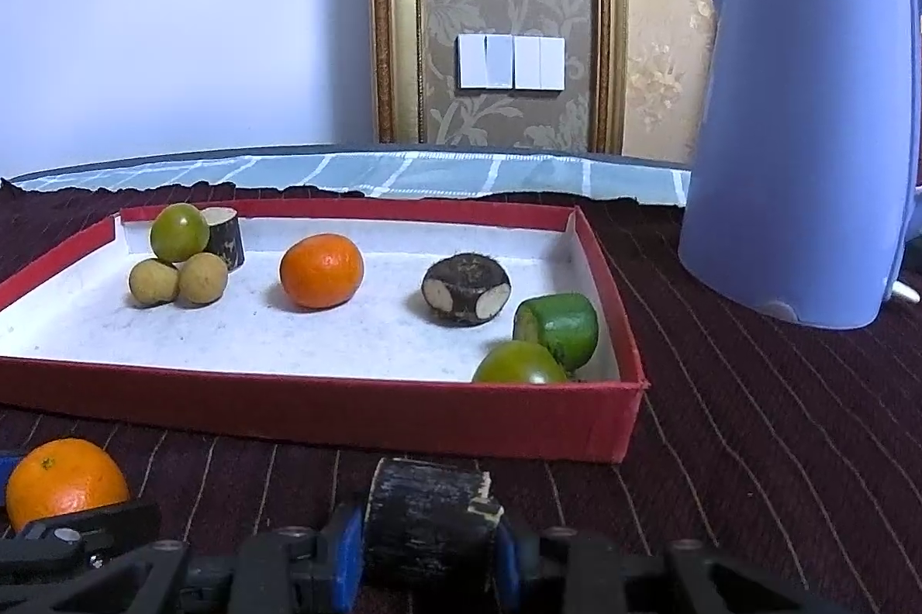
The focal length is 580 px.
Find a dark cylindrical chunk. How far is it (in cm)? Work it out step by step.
Pixel: (464, 288)
Opposite edges: (430, 307), (504, 270)
Apparent span = sqrt((504 - 430)^2 + (307 - 270)^2) = 83 px
Physical span: about 3.9 cm
Depth = focal length * physical span / apparent span = 580 * 3.9 / 83 = 27.3 cm
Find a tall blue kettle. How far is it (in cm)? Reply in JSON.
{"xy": [804, 204], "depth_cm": 25.5}
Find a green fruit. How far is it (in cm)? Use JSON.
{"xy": [180, 229], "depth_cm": 28.8}
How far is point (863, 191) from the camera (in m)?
0.238
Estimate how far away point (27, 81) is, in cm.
81.6
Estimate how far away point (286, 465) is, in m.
0.197
